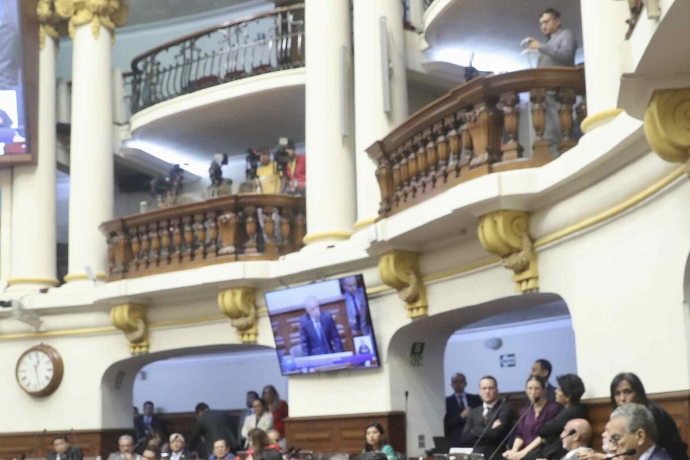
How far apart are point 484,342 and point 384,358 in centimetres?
439

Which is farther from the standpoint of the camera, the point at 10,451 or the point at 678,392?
the point at 10,451

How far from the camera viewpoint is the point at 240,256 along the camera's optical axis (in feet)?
31.7

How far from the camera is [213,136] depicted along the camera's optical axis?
1249cm

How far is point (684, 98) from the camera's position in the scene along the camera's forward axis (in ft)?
13.5

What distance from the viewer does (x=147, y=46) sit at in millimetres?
14739

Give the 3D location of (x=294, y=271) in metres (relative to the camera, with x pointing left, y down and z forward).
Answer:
(0.50, 0.42, 9.09)

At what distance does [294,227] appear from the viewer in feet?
32.3

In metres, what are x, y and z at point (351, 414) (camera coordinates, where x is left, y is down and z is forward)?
(-0.06, 1.75, 8.39)

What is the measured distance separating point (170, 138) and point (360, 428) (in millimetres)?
5786

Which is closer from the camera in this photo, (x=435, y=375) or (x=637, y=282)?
(x=637, y=282)

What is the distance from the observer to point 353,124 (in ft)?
31.3

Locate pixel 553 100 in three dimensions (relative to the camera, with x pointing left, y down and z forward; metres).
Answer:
(-1.50, -0.92, 6.42)

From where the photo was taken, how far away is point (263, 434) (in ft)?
25.9

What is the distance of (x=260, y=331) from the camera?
9.85m

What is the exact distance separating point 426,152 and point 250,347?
6.81m

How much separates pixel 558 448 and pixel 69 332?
26.1 ft

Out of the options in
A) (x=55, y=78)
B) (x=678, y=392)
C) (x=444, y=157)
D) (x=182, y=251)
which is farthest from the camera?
(x=55, y=78)

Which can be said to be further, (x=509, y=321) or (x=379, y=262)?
(x=509, y=321)

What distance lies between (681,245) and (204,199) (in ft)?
21.7

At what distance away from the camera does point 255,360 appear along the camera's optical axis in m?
14.6

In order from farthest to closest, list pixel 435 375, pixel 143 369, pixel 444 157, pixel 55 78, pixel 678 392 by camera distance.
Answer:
1. pixel 143 369
2. pixel 55 78
3. pixel 435 375
4. pixel 444 157
5. pixel 678 392

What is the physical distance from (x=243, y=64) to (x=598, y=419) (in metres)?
7.30
